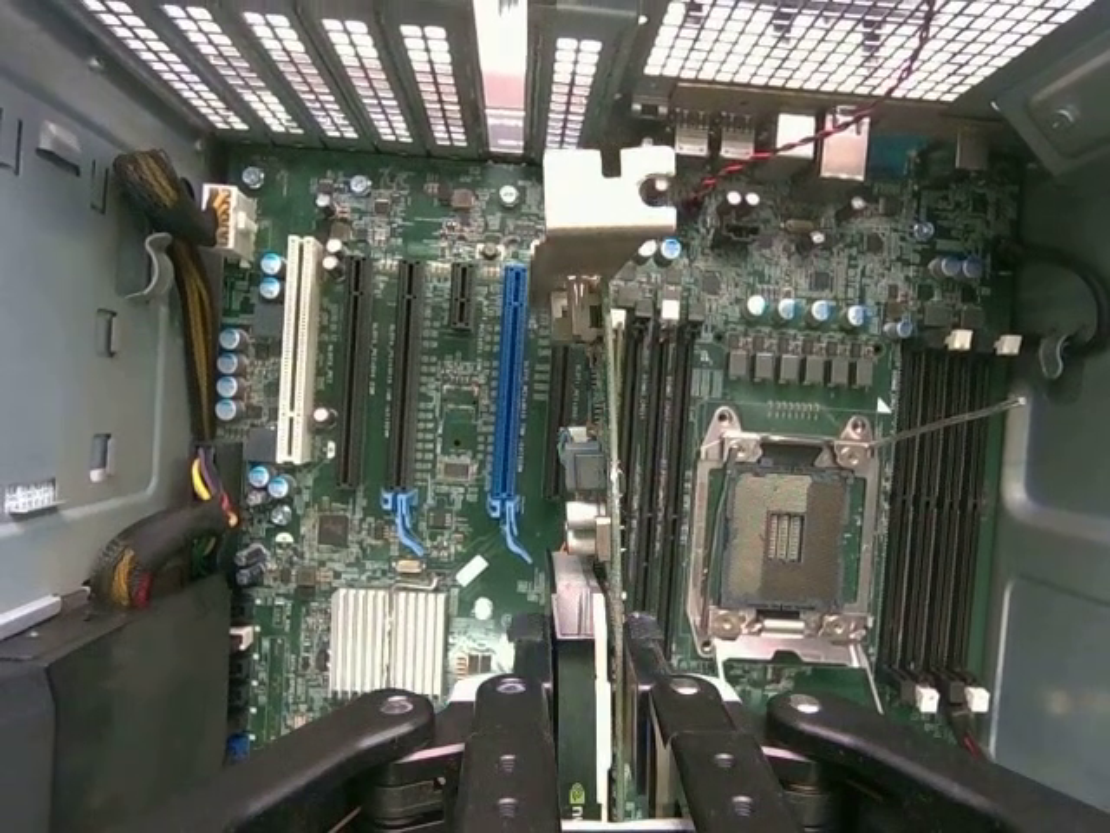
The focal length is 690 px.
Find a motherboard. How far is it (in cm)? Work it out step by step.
Position in the image: (469, 459)
Edges: (248, 484), (993, 474)
Span in the image = √((993 − 248)² + (484 − 474)²) = 745 px
Actual span ≈ 30.2 cm
Depth = focal length × actual span ÷ span in the image = 690 × 30.2 ÷ 745 = 28.0 cm
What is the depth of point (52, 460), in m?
0.19
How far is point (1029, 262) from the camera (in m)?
0.28
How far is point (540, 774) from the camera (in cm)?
8.1
